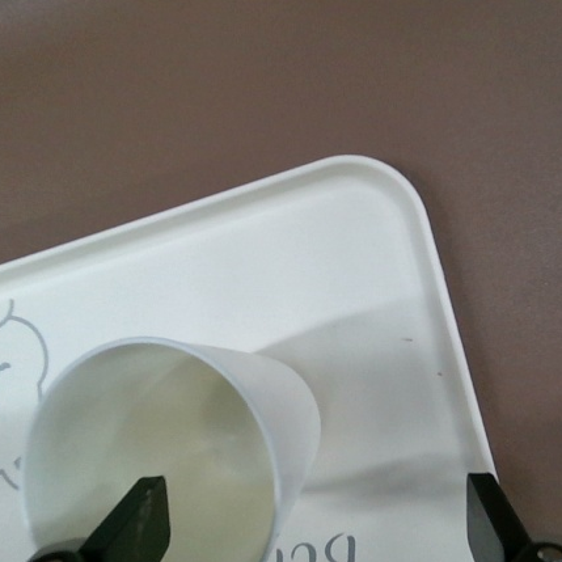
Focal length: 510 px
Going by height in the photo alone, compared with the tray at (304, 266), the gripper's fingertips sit lower.
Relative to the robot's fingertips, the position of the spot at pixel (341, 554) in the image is lower.
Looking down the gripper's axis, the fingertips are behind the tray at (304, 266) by 5.7 cm.
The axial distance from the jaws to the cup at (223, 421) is 4.9 cm.
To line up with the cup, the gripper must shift left.
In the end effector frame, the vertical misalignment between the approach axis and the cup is 0.3 cm up.
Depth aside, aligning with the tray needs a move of 0.8 cm left and 6.7 cm up.
